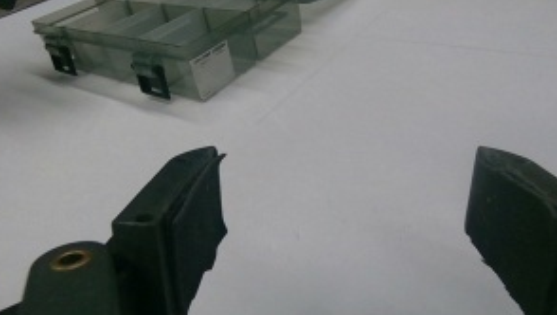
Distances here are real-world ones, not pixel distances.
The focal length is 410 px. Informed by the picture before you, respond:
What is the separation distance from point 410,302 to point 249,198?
92 mm

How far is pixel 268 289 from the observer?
16.1 cm

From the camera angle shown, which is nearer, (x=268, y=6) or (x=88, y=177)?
(x=88, y=177)

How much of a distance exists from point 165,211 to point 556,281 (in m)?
0.071

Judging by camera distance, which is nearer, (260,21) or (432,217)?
(432,217)

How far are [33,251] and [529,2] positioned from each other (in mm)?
389

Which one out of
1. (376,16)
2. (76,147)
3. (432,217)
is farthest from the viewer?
(376,16)

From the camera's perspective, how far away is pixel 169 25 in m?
0.306

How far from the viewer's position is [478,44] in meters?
0.286

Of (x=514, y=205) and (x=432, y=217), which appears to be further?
(x=432, y=217)

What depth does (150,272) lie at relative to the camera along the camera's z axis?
7.0 cm

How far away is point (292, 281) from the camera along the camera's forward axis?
0.530ft

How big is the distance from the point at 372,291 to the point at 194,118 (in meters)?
0.170

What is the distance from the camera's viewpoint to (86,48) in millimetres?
335

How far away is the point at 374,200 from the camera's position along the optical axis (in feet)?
0.613

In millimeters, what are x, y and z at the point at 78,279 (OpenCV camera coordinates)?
(-30, 18, 63)

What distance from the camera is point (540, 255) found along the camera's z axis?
7.3 cm

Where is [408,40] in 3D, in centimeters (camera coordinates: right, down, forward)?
(10.0, -8.9, 31.0)

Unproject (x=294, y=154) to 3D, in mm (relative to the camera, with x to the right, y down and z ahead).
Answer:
(9, -1, 225)

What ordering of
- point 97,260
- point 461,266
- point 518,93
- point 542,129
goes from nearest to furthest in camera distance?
point 97,260 < point 461,266 < point 542,129 < point 518,93

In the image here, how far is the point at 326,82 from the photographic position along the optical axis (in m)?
0.280

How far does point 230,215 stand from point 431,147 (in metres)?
0.108

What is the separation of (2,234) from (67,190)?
0.036 meters
